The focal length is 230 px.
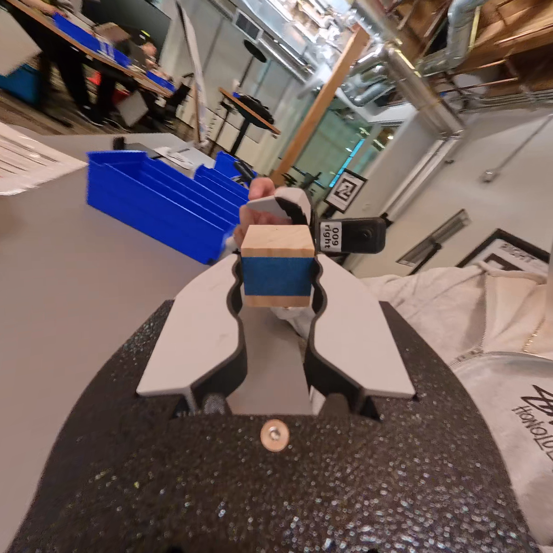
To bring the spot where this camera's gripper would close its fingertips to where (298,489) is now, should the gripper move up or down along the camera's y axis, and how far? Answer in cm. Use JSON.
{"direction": "down", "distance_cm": 4.9}

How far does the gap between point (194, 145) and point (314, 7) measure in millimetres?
4611

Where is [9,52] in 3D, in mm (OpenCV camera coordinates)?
(-2395, -2005, 2080)

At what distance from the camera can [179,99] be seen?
3651 millimetres

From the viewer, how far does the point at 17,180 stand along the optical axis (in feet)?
1.357

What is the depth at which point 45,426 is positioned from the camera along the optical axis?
20.4cm

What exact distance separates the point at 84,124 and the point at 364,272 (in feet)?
14.000

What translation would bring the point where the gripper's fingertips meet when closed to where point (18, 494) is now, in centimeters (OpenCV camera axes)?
(-18.9, 17.1, 2.7)

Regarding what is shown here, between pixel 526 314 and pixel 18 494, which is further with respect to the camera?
pixel 526 314

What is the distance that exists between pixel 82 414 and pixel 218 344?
0.036 metres

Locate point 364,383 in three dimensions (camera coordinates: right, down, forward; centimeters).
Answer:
(2.4, 2.9, 6.3)

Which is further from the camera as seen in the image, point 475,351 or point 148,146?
point 148,146

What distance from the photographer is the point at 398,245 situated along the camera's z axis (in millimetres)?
3485

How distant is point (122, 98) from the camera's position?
3.619 m

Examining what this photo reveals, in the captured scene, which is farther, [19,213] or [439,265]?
[439,265]

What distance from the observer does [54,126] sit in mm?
2308

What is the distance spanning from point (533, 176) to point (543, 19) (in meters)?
1.288

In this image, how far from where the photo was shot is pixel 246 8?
451.9 cm

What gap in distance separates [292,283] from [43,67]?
3.660 meters

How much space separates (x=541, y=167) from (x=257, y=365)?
3.574m

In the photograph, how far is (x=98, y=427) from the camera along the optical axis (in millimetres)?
54

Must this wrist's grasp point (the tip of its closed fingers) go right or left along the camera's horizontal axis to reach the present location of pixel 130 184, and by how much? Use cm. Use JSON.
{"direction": "left", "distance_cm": 27.7}

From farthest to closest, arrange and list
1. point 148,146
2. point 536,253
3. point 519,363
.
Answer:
point 148,146 > point 536,253 > point 519,363

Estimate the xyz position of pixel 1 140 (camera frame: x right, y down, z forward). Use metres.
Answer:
(-0.568, -0.279, 0.478)

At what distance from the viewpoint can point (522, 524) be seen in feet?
0.137

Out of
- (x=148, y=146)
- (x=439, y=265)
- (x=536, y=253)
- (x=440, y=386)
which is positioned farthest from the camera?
(x=439, y=265)

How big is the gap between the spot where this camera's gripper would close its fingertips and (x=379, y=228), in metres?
0.188
